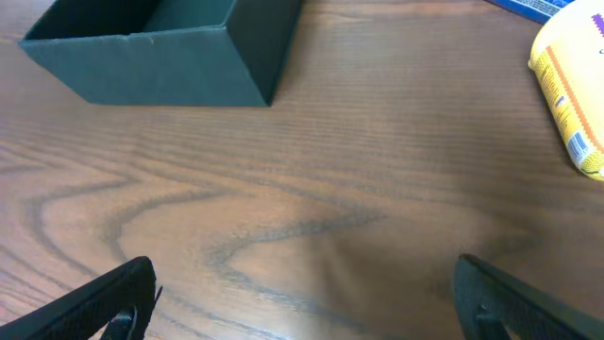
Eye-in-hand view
the container at (567,52) vertical alignment error from the gripper's centerline, hand camera: 6 cm up
sideways move to the container at (567,52): 14 cm to the right
the container at (567,52) forward distance from tips along the gripper's pointing direction: 10 cm
